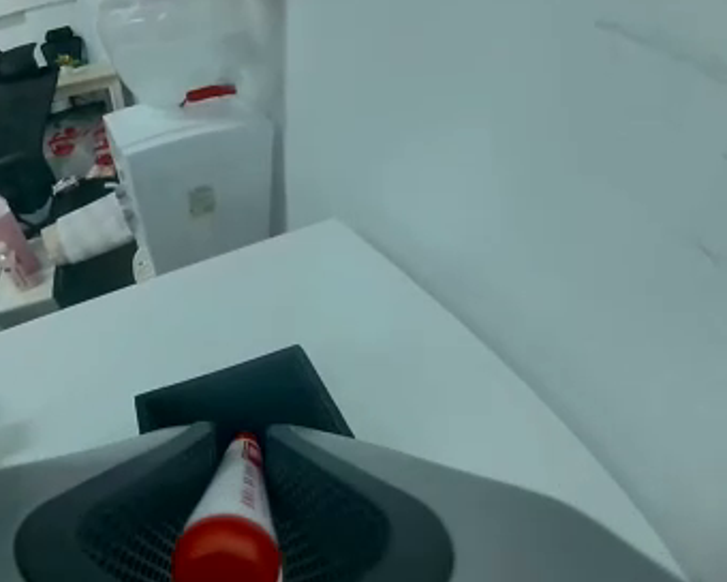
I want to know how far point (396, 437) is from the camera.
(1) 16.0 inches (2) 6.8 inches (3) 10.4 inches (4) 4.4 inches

3

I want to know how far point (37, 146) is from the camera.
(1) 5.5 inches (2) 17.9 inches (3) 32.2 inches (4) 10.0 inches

3

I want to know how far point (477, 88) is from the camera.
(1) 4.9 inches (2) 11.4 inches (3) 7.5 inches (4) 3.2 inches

2

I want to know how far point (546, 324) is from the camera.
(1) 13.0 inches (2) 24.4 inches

1

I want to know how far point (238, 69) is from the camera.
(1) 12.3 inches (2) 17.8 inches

2

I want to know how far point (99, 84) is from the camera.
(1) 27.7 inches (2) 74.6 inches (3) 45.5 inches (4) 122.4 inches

3

